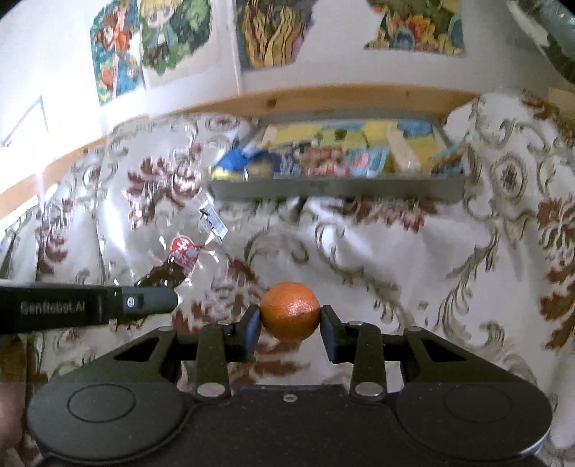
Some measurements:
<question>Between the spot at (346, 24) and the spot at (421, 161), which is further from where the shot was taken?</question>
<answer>spot at (346, 24)</answer>
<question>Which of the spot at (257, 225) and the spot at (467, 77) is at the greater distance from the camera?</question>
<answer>spot at (467, 77)</answer>
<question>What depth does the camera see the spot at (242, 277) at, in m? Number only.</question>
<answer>0.293</answer>
